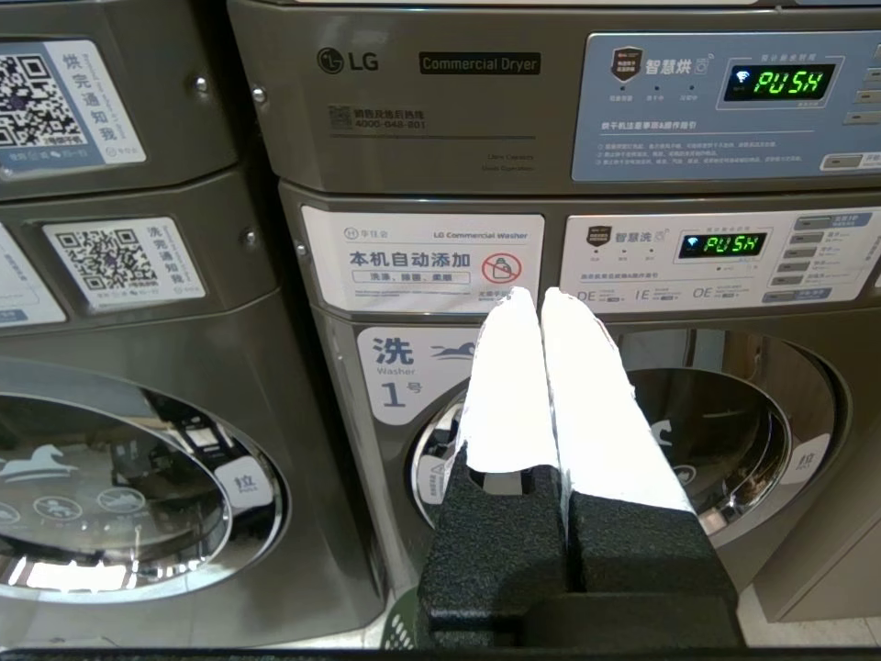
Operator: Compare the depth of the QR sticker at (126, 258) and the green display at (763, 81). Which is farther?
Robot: the QR sticker
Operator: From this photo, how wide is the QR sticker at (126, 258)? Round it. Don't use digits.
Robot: ten centimetres
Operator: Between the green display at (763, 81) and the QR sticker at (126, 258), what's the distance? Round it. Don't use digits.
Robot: fifty-one centimetres
